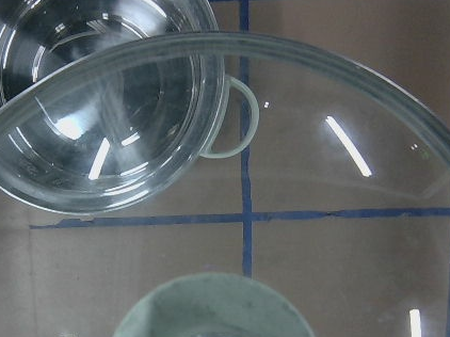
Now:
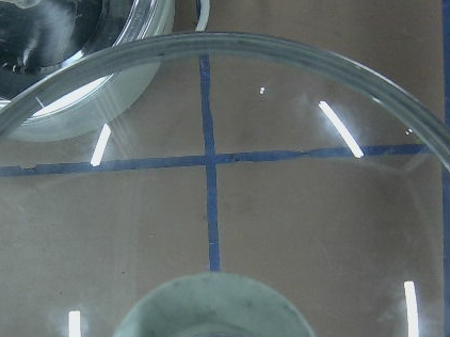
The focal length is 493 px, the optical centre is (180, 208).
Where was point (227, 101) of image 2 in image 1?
[263, 167]
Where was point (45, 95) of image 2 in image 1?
moved
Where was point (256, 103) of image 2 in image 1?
[289, 170]
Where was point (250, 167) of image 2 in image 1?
[281, 225]
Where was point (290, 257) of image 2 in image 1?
[314, 301]
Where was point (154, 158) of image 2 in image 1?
[197, 215]
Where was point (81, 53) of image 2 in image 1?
[139, 133]
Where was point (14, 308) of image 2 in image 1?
out of view
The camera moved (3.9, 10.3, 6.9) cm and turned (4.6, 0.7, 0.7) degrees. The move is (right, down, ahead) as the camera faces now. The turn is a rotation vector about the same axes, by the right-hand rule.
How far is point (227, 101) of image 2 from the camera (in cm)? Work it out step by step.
In image 1: (263, 167)
Lens distortion: small
Without the rotation = (263, 167) rotated by (-4.6, -0.7, -0.7) degrees = (256, 206)
Shift in y = 206 - 101 = 105 px
Pixels from centre = 206 - 208 = -2 px
Depth = (focal length * move down - pixels from centre * move ahead) / shift = (493 * 10.3 - (-2) * 6.9) / 105 = (5077.9 - (-13.8)) / 105 = 5091.7 / 105 = 48.5 cm
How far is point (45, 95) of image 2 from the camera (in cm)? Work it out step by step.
In image 1: it moved, so can't triangulate
Estimated depth ≈ 18.9 cm
